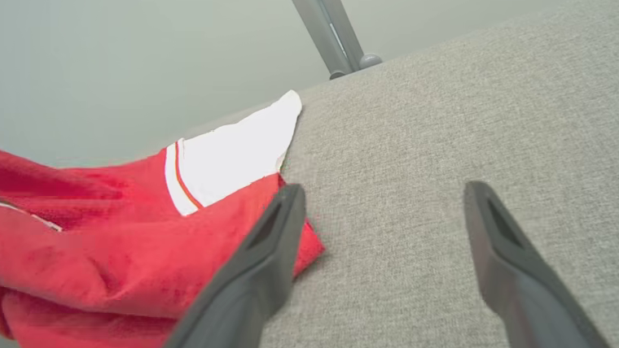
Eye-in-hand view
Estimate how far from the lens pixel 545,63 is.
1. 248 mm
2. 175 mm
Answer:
1.
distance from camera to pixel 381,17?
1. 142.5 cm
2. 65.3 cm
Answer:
2.
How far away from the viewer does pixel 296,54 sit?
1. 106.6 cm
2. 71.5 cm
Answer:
2.
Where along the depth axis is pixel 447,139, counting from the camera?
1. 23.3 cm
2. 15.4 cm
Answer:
1.
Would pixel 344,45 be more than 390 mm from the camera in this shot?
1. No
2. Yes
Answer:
2.
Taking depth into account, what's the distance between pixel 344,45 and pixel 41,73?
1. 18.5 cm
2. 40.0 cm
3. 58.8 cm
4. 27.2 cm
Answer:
3.
